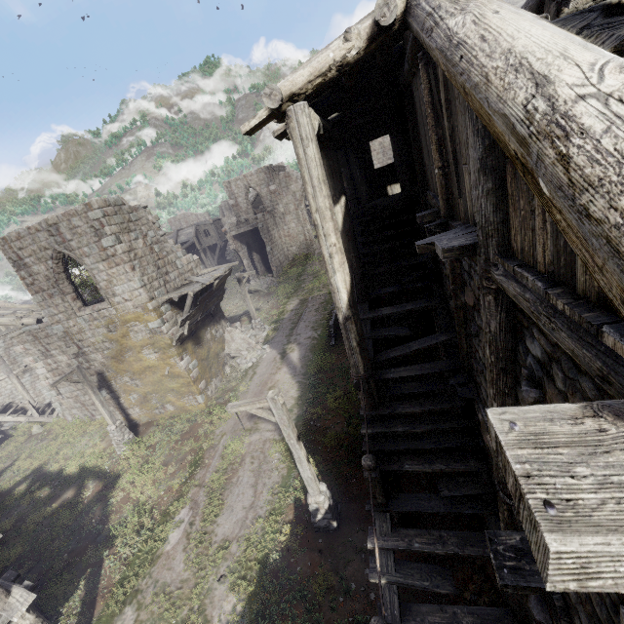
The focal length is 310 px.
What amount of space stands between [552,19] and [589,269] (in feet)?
24.0

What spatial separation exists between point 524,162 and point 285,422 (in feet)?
24.9

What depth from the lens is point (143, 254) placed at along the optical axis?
50.2 feet

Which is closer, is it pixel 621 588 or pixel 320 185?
pixel 621 588

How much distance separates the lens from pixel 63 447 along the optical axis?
19.3 meters

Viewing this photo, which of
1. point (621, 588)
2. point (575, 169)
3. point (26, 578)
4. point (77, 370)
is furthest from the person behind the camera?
point (77, 370)

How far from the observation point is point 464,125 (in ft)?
10.9

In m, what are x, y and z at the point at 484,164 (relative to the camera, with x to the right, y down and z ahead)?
(1.42, -1.22, 2.58)

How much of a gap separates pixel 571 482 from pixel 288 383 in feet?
52.6

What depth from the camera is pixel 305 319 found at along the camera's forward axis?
22.6 m

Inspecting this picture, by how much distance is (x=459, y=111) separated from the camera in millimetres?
3395

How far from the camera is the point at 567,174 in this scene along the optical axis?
1335mm

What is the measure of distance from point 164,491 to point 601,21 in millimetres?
16467

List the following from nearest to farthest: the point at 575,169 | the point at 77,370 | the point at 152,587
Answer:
the point at 575,169 < the point at 152,587 < the point at 77,370

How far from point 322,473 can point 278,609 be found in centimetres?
384

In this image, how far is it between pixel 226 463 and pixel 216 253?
33951 mm

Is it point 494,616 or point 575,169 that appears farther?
point 494,616

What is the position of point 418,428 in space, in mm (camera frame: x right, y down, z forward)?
(2192, 2392, 6406)

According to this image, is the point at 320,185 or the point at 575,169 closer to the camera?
the point at 575,169

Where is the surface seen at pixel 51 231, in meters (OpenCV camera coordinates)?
(-11.73, -3.62, 14.03)

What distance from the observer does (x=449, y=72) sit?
2.82 metres

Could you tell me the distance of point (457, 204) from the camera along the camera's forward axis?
171 inches

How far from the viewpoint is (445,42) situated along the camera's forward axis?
282 centimetres
